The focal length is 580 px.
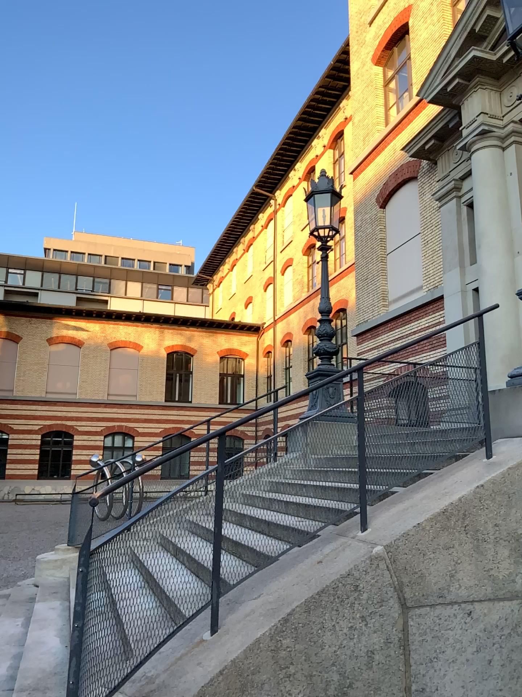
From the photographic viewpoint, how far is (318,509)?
331 centimetres

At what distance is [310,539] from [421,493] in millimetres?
764

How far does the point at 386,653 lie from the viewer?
3.02 metres

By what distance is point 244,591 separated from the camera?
3143 millimetres

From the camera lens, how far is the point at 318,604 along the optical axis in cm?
291

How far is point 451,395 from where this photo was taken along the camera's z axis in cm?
393

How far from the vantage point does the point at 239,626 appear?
2.82m

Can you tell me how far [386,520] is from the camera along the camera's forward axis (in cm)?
338

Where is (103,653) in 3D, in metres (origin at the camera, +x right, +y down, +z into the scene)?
(-0.64, 1.27, 2.35)

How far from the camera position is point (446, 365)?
3936 mm

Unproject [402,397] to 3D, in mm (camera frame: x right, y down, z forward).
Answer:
(923, 365, 3742)

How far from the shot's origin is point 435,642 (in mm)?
3143

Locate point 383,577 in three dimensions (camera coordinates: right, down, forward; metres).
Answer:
(0.66, 1.27, 3.11)

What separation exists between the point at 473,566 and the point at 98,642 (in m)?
2.13
